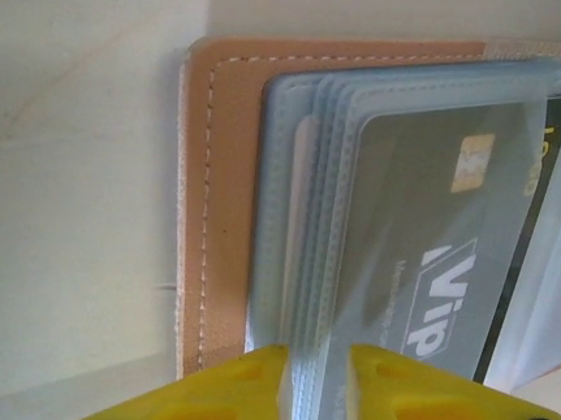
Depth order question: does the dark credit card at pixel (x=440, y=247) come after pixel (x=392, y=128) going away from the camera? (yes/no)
Yes
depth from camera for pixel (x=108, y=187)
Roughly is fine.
0.08m
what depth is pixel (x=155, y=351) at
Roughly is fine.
0.09m
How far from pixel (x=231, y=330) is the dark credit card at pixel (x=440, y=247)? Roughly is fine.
0.04m
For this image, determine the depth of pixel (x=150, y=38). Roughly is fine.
0.07m
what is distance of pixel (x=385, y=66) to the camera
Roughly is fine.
0.09m
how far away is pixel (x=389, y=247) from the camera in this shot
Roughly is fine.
0.09m
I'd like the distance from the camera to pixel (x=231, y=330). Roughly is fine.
0.09m
